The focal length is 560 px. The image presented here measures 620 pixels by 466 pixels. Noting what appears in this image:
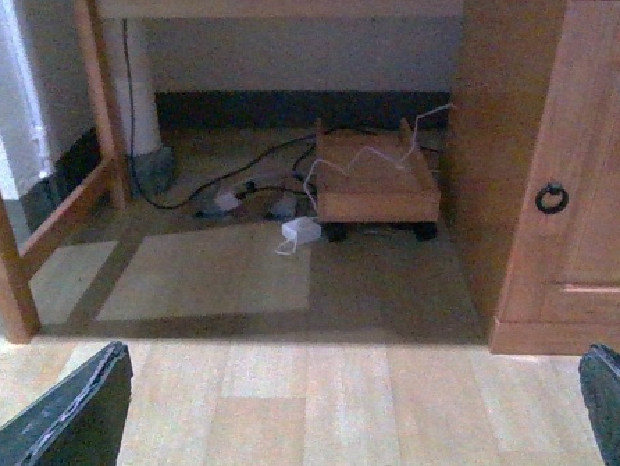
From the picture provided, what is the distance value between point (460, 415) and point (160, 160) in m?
0.900

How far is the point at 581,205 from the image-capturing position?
741 millimetres

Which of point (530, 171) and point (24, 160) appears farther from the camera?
point (24, 160)

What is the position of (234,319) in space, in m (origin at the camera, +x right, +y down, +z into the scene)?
(-0.130, 0.148, 0.950)

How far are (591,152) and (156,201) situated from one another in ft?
3.115

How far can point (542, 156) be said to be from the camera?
710 mm

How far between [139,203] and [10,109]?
367mm

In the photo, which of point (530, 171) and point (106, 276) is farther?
point (106, 276)

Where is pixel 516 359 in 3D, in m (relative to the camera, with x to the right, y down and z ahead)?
(0.323, 0.198, 0.864)

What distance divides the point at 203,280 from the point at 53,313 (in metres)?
0.267

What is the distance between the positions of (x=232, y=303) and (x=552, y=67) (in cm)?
62.7

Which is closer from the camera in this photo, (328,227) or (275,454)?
(275,454)

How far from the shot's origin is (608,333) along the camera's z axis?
0.837 metres

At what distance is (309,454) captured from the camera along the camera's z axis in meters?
0.717

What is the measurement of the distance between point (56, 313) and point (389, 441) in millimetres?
609

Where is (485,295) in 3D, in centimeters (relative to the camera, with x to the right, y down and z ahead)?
(28.3, 10.1, 89.1)

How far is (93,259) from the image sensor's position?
1100mm

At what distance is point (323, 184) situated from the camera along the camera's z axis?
48.02 inches

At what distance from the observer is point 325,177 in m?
1.255

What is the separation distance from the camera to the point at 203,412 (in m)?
0.776

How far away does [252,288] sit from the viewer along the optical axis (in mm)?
1023
